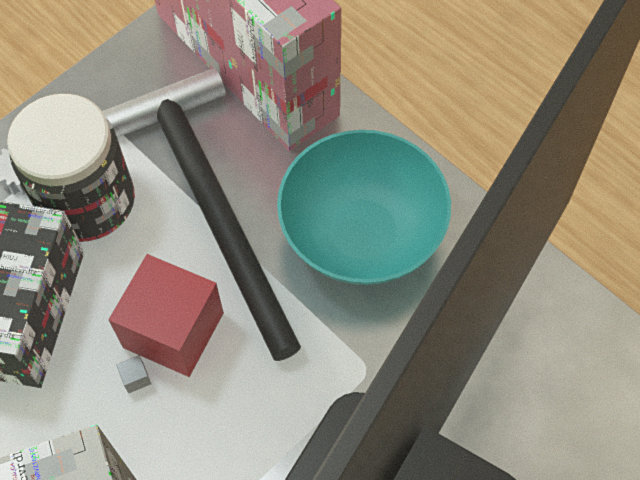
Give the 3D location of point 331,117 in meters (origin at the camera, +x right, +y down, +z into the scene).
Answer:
(0.010, -0.112, 0.927)

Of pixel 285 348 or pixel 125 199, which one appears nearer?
pixel 285 348

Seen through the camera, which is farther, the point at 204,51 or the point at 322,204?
the point at 204,51

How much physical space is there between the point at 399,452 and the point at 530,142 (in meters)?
0.17

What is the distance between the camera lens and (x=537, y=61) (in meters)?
1.71

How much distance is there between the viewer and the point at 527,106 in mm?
1666

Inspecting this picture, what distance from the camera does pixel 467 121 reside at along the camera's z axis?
1654 mm

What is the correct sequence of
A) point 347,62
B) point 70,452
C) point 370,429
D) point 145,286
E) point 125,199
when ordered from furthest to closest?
point 347,62, point 125,199, point 145,286, point 70,452, point 370,429

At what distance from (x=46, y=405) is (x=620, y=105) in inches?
45.79

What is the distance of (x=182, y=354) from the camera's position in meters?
0.78

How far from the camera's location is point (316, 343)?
83.7 centimetres

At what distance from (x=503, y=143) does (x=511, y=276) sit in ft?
3.52

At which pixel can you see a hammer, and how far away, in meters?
(210,196), 0.871 meters

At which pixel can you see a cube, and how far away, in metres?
(167, 315), 0.782 metres

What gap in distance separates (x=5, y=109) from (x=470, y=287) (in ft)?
4.65

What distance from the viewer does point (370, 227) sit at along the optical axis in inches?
34.65

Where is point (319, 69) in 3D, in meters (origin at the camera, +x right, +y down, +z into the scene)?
(0.000, -0.142, 0.847)

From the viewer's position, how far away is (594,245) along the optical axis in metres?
1.55

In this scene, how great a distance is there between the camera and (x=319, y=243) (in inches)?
34.28
